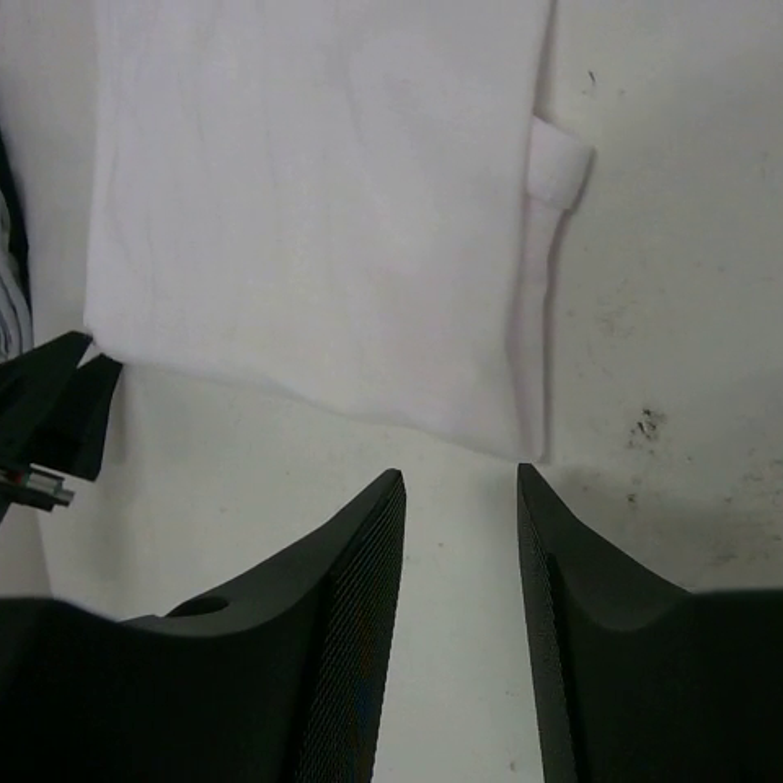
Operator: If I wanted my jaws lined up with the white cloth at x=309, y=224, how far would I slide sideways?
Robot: Left by 5.6 centimetres.
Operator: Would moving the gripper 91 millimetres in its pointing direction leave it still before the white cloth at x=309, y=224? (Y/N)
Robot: Y.
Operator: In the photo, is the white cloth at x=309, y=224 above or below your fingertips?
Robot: Above.
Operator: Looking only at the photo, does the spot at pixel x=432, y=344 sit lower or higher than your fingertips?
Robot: Higher.
